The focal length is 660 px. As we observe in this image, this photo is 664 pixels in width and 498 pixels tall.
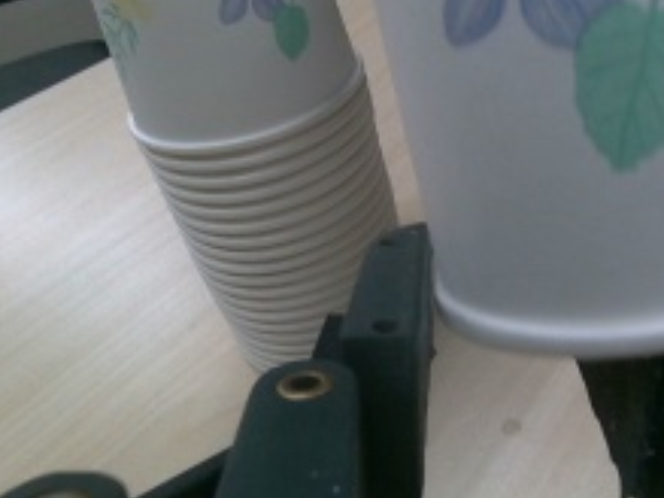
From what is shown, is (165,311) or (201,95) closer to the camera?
(201,95)

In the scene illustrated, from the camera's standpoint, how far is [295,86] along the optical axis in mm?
181

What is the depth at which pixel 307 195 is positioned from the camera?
198mm

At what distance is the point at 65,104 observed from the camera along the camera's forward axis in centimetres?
50.4

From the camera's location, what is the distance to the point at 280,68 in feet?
0.581

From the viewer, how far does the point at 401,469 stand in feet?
0.253

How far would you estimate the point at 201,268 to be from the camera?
23.0 cm

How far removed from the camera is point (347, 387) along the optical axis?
7.1cm

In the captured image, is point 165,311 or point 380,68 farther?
point 380,68

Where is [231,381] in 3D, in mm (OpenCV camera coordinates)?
(-36, 49, 256)

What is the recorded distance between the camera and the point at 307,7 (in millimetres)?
177

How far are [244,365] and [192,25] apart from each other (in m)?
0.136

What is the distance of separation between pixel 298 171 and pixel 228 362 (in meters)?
0.102

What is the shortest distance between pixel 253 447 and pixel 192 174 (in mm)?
142

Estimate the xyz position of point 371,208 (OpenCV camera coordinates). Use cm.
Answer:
(1.3, -1.3, 21.5)

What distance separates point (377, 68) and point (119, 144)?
17.0 cm

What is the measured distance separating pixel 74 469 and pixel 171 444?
36mm

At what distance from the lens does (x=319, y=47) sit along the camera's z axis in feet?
0.596

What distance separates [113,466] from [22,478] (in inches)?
1.27

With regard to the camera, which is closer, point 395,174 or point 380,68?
point 395,174

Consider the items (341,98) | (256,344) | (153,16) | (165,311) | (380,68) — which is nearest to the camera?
(153,16)

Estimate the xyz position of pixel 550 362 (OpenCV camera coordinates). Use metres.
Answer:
(0.077, 0.040, 0.224)

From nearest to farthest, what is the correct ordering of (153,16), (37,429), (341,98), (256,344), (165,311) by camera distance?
(153,16)
(341,98)
(256,344)
(37,429)
(165,311)
